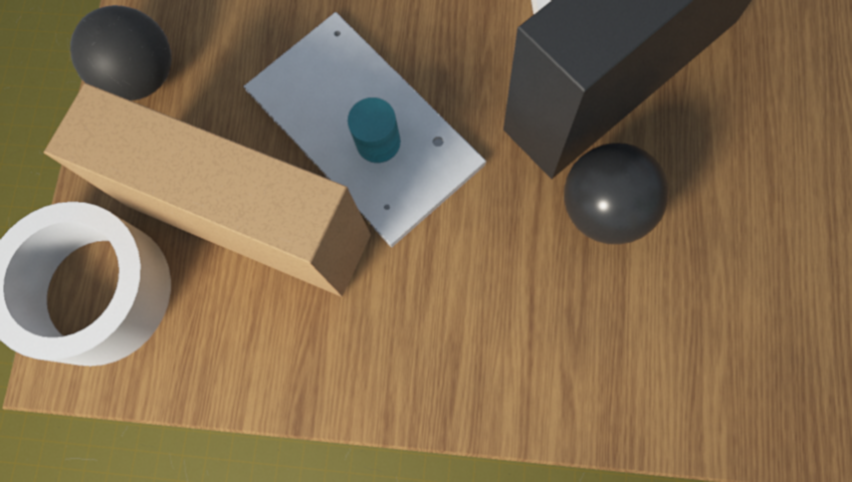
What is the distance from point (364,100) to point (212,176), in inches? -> 4.8
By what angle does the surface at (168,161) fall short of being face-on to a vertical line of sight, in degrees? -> 0
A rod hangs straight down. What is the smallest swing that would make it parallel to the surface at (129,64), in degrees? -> 38
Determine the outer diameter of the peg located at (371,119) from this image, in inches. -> 1.3
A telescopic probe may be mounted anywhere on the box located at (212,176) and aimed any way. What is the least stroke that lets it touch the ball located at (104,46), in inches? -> 1.2
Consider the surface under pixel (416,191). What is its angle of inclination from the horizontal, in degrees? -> 0
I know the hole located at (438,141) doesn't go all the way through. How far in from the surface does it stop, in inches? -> 0.2
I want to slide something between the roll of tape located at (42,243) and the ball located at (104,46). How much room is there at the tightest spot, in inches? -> 3.3
